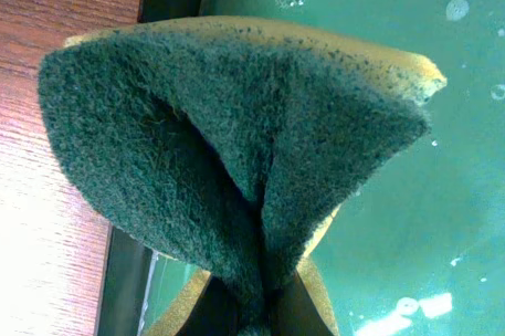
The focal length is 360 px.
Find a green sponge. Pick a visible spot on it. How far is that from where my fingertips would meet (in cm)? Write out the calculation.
Where the fingertips would meet: at (254, 271), depth ≈ 9.5 cm
Green sponge: at (227, 119), depth ≈ 6.7 cm
Ahead = object depth − fingertip depth = 6.7 − 9.5 = -2.8 cm
Right of the fingertips ≈ -0.5 cm
Down from the fingertips ≈ -3.8 cm
Straight-line distance = √(ahead² + right² + down²) = √((-2.8)² + (-0.5)² + (-3.8)²) = 4.7 cm
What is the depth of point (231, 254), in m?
0.07
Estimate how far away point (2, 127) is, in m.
0.14
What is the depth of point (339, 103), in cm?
6.2
